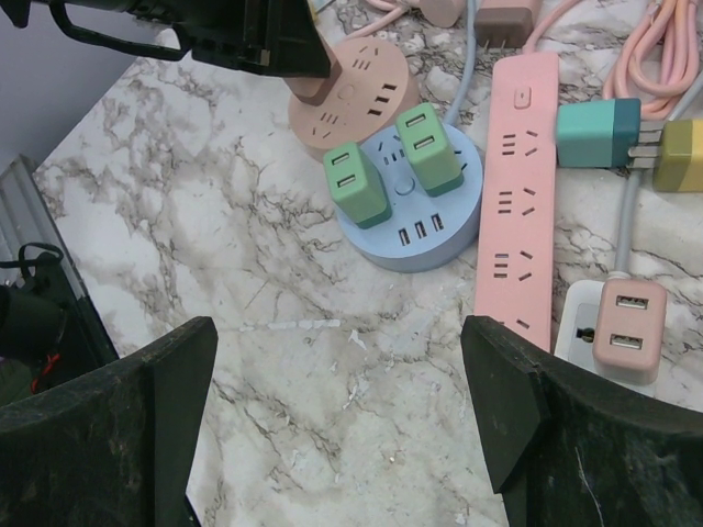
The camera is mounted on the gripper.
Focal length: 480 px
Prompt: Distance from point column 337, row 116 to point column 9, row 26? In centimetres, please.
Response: 43.4

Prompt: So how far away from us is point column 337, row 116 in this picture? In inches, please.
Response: 15.2

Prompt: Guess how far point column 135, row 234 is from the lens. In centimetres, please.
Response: 48.2

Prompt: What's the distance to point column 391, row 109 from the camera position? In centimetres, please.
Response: 36.4

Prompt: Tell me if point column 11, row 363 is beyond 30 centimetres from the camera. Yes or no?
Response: yes

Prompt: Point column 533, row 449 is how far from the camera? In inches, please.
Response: 3.6

